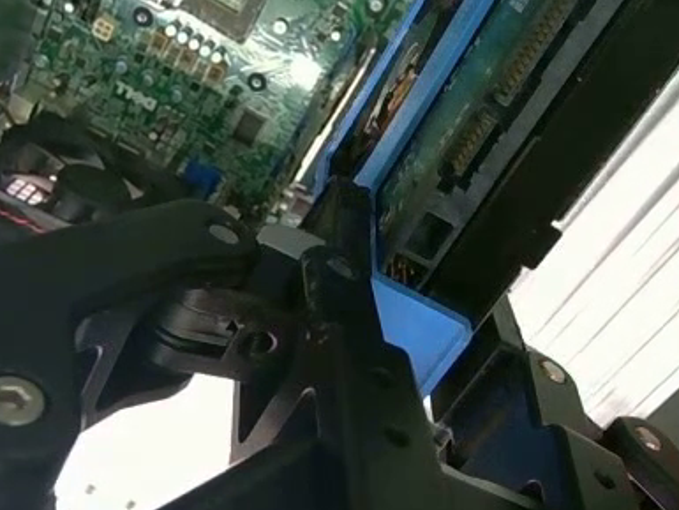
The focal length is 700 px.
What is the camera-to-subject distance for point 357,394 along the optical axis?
0.273ft

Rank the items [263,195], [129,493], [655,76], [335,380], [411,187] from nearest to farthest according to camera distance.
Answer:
[335,380], [655,76], [411,187], [263,195], [129,493]

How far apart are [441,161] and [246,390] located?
5.2cm

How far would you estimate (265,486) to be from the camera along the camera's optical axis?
0.075 meters

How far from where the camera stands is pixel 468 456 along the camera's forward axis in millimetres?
121

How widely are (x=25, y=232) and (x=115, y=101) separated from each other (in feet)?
0.475

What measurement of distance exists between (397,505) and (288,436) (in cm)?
2.8

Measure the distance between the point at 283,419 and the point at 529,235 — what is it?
0.056m

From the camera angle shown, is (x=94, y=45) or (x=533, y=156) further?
(x=94, y=45)

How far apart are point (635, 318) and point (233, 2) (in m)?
0.369

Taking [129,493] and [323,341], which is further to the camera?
[129,493]

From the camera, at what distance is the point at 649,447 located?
113mm

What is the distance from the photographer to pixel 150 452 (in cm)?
62.4

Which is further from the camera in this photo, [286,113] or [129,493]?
[129,493]

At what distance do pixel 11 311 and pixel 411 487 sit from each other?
48 millimetres

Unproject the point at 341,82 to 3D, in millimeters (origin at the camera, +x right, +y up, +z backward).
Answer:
(1, 104, -428)

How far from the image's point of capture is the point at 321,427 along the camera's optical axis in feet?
0.272

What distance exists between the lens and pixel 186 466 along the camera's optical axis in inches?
24.85

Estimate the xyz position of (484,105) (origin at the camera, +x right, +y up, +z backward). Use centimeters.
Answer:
(2.4, 2.5, -11.8)

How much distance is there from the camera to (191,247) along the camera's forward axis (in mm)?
104

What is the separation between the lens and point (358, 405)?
0.082 m

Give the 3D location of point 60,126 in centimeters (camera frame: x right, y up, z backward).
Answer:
(-15.3, 7.1, -39.4)

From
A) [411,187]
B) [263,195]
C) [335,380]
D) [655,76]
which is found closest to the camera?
[335,380]
